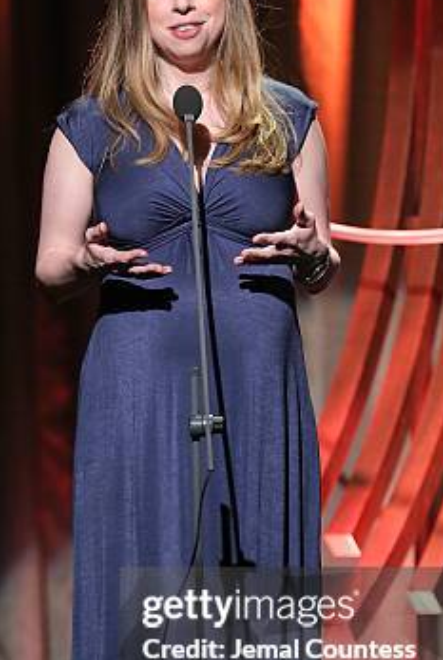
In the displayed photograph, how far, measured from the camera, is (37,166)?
11386 mm

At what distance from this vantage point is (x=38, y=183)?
11393 mm

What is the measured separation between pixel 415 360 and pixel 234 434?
12.0 feet

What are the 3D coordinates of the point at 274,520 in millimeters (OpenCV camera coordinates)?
(71, 253, 5883)

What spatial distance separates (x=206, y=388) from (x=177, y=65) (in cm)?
80

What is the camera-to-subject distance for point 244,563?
5850 mm

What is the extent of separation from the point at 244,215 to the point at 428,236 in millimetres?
2790

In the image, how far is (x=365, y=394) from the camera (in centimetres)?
945

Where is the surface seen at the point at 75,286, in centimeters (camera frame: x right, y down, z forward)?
(-19, -6, 587)

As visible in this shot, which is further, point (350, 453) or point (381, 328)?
point (350, 453)

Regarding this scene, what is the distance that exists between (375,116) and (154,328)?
5.40m

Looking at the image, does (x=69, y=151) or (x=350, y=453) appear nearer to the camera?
(x=69, y=151)

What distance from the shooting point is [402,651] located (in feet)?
21.0

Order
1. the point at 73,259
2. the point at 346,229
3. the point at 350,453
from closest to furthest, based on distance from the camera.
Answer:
the point at 73,259
the point at 346,229
the point at 350,453

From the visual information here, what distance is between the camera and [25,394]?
11419 mm

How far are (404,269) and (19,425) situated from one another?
142 centimetres

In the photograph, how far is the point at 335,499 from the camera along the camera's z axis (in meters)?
11.2

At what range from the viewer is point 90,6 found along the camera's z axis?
1128 centimetres

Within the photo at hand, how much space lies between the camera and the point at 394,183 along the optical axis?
956cm

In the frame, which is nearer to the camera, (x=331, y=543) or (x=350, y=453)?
(x=331, y=543)

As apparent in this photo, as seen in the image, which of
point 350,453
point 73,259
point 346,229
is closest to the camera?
point 73,259

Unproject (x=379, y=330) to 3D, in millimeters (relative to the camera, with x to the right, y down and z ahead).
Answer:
(342, 0, 9566)

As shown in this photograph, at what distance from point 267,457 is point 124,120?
490 mm
